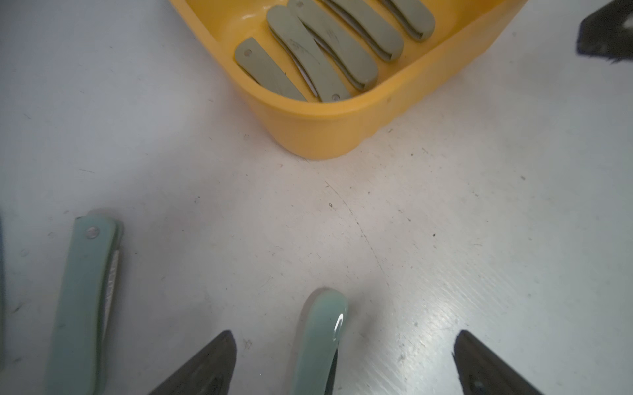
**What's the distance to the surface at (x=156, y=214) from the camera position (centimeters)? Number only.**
14

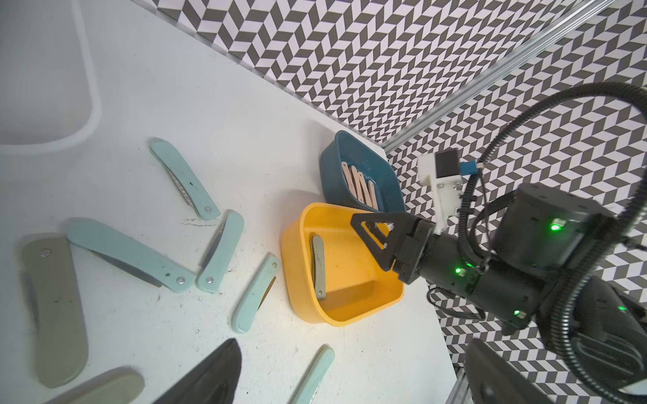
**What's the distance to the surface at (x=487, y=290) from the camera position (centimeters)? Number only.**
22

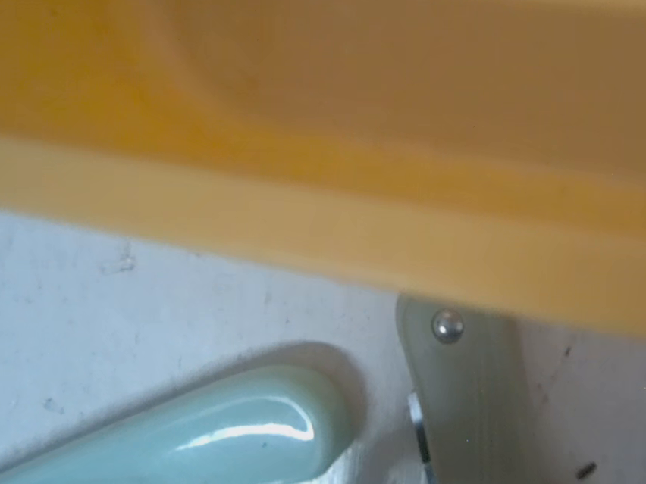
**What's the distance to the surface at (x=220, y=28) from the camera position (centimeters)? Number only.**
10

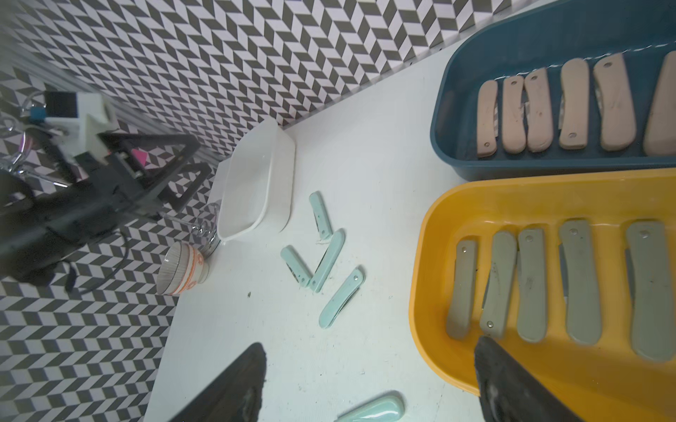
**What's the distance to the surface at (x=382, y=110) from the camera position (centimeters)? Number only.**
40

